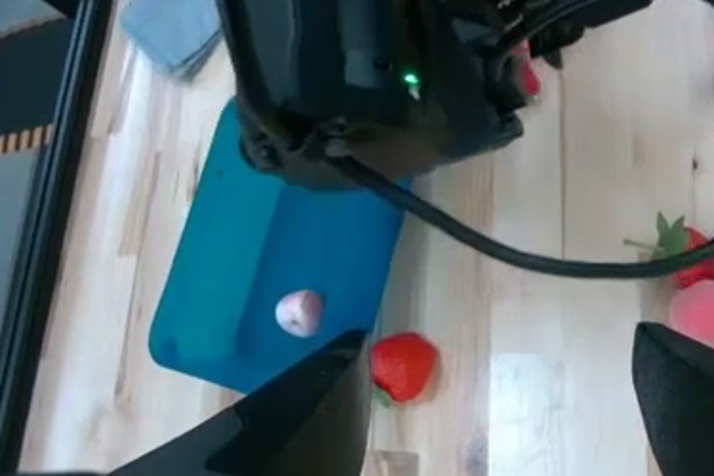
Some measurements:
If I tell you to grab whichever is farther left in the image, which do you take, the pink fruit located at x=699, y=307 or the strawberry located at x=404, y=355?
The strawberry.
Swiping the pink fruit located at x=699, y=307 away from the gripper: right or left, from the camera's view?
Right.
